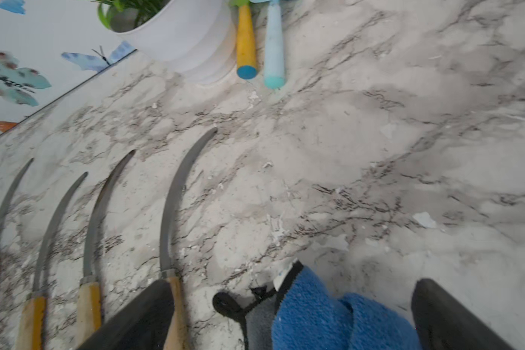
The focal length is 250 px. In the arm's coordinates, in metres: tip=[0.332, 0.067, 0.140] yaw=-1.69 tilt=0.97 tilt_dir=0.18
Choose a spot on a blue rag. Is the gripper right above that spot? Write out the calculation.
Blue rag: at (345, 338)
Where the gripper would land: (355, 290)
Error right in the picture ≈ 0.001 m
Error up in the picture ≈ -0.022 m
Picture right, in the arm's axes = (cos(yaw), sin(yaw)) = (cos(-1.69), sin(-1.69)) = (-0.119, -0.993)
Picture up, in the arm's axes = (-sin(yaw), cos(yaw)) = (0.993, -0.119)
Move = error right × picture right + error up × picture up = 0.001 × (-0.119, -0.993) + (-0.022) × (0.993, -0.119) = (-0.022, 0.002) m
New position = tip + move = (0.332, 0.067) + (-0.022, 0.002) = (0.310, 0.069) m
Length of the move = √((-0.022)² + 0.002²) = 0.022 m
Lined up (within 0.02 m)? 0.022 ≥ 0.02, so no
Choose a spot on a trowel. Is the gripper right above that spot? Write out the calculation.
Trowel: at (239, 2)
Where the gripper would land: (355, 290)
Error right in the picture ≈ -0.120 m
Error up in the picture ≈ 0.337 m
Picture right, in the arm's axes = (cos(yaw), sin(yaw)) = (cos(-1.69), sin(-1.69)) = (-0.119, -0.993)
Picture up, in the arm's axes = (-sin(yaw), cos(yaw)) = (0.993, -0.119)
Move = error right × picture right + error up × picture up = -0.120 × (-0.119, -0.993) + 0.337 × (0.993, -0.119) = (0.349, 0.079) m
New position = tip + move = (0.332, 0.067) + (0.349, 0.079) = (0.681, 0.146) m
Length of the move = √(0.349² + 0.079²) = 0.358 m
Lined up (within 0.02 m)? 0.358 ≥ 0.02, so no
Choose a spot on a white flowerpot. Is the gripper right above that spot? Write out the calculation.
White flowerpot: at (186, 37)
Where the gripper would land: (355, 290)
Error right in the picture ≈ -0.140 m
Error up in the picture ≈ 0.224 m
Picture right, in the arm's axes = (cos(yaw), sin(yaw)) = (cos(-1.69), sin(-1.69)) = (-0.119, -0.993)
Picture up, in the arm's axes = (-sin(yaw), cos(yaw)) = (0.993, -0.119)
Move = error right × picture right + error up × picture up = -0.140 × (-0.119, -0.993) + 0.224 × (0.993, -0.119) = (0.239, 0.112) m
New position = tip + move = (0.332, 0.067) + (0.239, 0.112) = (0.571, 0.179) m
Length of the move = √(0.239² + 0.112²) = 0.264 m
Lined up (within 0.02 m)? 0.264 ≥ 0.02, so no
